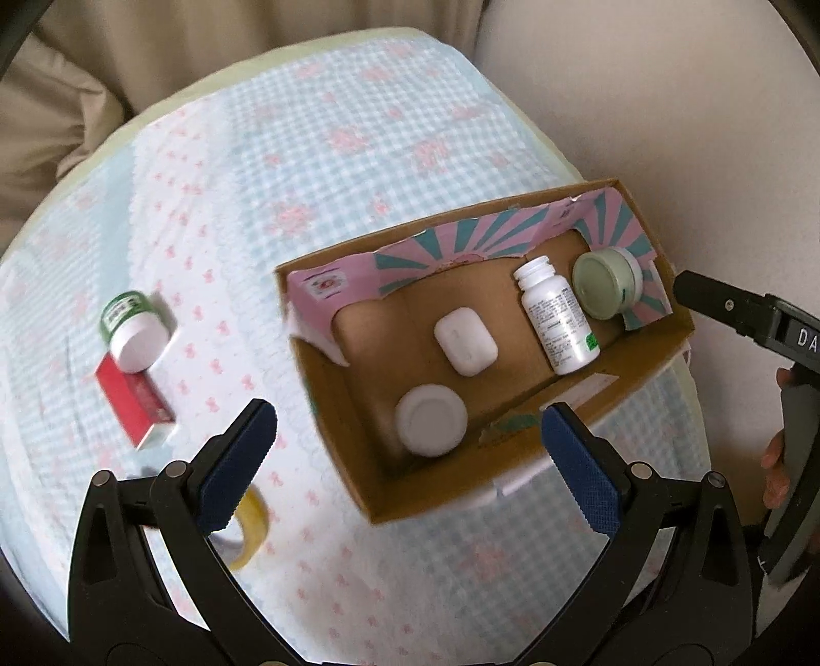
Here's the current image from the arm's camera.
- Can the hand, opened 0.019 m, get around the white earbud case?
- no
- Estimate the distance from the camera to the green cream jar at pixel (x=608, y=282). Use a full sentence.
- The camera depth at the green cream jar at pixel (x=608, y=282) is 0.254 m.
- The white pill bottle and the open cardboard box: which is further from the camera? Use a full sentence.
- Of the white pill bottle and the open cardboard box, the more distant from the viewpoint is the white pill bottle.
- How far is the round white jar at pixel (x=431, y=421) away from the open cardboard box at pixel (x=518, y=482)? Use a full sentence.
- The 3D distance between the round white jar at pixel (x=431, y=421) and the open cardboard box comes to 0.077 m.
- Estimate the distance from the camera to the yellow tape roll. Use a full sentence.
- The camera sees the yellow tape roll at a depth of 0.199 m.
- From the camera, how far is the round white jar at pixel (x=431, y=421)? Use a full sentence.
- The round white jar at pixel (x=431, y=421) appears at a camera distance of 0.220 m.
